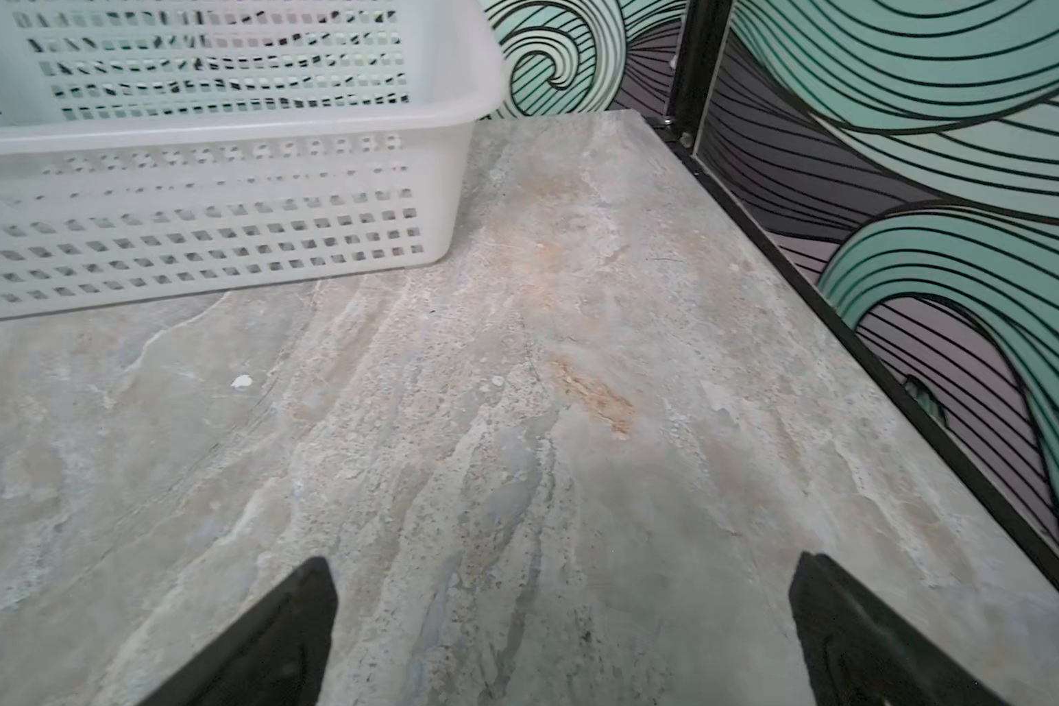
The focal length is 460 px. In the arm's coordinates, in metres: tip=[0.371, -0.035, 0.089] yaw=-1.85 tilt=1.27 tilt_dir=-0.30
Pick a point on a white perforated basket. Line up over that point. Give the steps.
White perforated basket: at (53, 187)
Going straight down, the gripper lands at: (533, 673)
Offset right in the image ≈ -0.197 m
Offset up in the image ≈ 0.128 m
Image right, in the arm's axes = (cos(yaw), sin(yaw)) = (cos(-1.85), sin(-1.85)) = (-0.276, -0.961)
Image up, in the arm's axes = (-sin(yaw), cos(yaw)) = (0.961, -0.276)
Move = offset right · image right + offset up · image up = -0.197 · (-0.276, -0.961) + 0.128 · (0.961, -0.276) = (0.177, 0.154) m
Goal = tip + move = (0.371, -0.035) + (0.177, 0.154) = (0.548, 0.119) m
Length of the move = √(0.177² + 0.154²) = 0.235 m
Lined up already (within 0.02 m)? 0.235 ≥ 0.02, so no
